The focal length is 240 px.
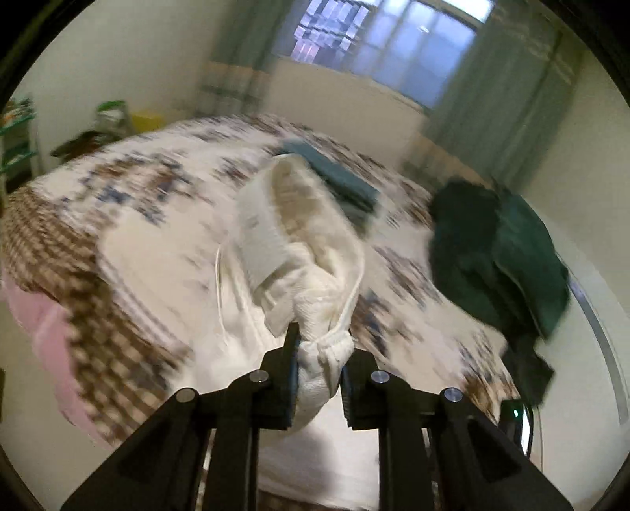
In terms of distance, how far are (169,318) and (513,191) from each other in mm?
2019

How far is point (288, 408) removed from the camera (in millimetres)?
67

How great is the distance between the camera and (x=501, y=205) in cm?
68.2

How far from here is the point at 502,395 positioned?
44.1 centimetres

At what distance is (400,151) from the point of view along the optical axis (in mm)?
1540

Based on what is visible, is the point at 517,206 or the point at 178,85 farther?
the point at 178,85

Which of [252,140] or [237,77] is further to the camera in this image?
[237,77]

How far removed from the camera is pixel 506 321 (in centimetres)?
58.7

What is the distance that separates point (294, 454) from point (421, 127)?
6.121 ft

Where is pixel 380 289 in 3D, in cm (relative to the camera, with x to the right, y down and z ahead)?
(15.6, 5.8, 56.3)

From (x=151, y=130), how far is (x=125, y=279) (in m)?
1.543

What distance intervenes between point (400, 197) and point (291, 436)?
1095 millimetres

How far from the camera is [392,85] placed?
1405 millimetres

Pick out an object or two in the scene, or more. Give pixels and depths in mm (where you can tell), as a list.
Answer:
- bed [157, 184]: 496 mm
- white pants [290, 252]
- window [394, 34]
- folded teal cloth [335, 176]: 595 mm

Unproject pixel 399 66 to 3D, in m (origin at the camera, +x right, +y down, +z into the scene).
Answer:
(0.647, -1.534, 1.289)

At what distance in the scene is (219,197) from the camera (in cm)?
56.2

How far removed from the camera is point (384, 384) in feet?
0.242

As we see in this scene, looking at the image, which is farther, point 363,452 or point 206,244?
point 206,244
